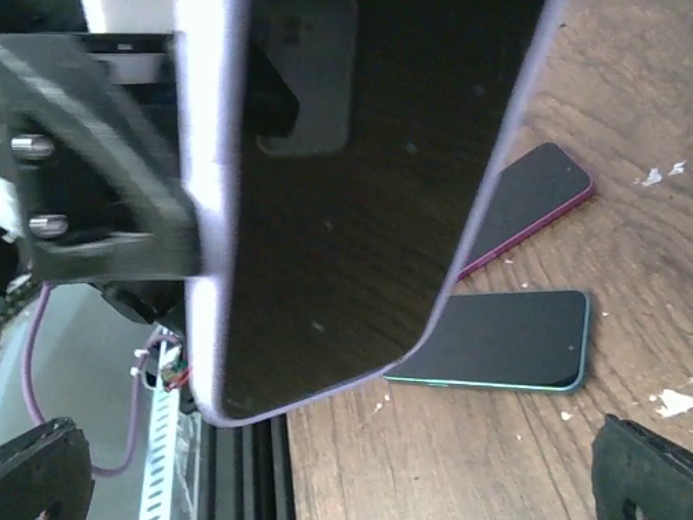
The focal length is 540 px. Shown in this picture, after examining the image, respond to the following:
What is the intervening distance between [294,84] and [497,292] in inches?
13.01

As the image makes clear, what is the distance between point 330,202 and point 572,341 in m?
0.27

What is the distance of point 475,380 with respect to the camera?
357 mm

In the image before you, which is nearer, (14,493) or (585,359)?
(14,493)

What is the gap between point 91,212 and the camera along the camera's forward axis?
0.480 feet

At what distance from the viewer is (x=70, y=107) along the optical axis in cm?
11.6

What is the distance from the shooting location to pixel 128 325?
2.210 feet

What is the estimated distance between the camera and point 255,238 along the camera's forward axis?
0.354ft

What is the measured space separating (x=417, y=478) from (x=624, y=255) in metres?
0.20

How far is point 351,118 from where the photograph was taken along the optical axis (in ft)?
0.34

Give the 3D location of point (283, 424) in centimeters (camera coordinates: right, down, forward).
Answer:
(-5.2, 13.6, 44.3)

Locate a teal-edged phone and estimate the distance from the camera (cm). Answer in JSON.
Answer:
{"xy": [502, 341], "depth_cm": 36.2}

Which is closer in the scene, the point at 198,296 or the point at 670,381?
the point at 198,296

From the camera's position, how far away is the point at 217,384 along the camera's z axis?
13.3 cm

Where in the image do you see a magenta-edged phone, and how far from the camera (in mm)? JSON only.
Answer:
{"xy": [543, 190], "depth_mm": 414}

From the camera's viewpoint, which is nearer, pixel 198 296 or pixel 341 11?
pixel 341 11

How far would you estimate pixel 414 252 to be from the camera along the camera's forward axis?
14.0 centimetres

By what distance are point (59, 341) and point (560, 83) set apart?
28.31 inches

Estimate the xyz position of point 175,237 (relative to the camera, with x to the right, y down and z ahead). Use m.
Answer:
(-0.033, -0.004, 0.104)
